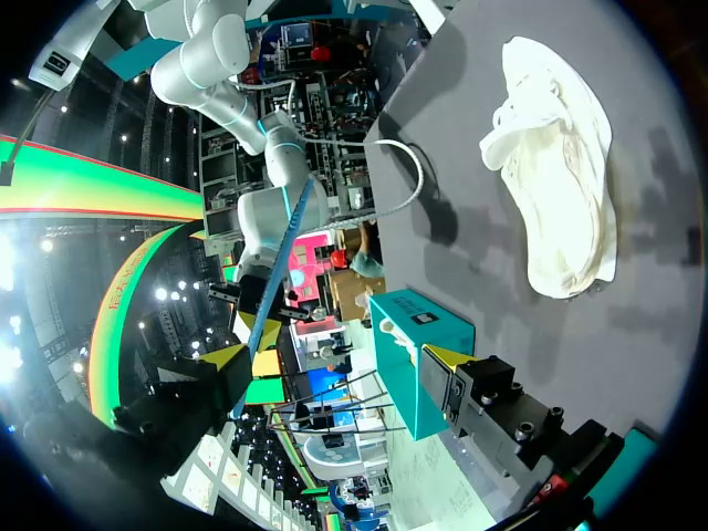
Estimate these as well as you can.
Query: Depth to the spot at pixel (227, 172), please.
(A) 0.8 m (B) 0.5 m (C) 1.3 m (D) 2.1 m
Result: D
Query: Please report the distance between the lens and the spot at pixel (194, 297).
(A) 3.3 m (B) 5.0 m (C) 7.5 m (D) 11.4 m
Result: B
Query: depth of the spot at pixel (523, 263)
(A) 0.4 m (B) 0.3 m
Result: B
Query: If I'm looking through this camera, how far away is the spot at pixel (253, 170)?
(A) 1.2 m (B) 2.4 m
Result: B
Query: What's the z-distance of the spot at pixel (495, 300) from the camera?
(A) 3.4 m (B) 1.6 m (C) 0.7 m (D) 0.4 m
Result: D
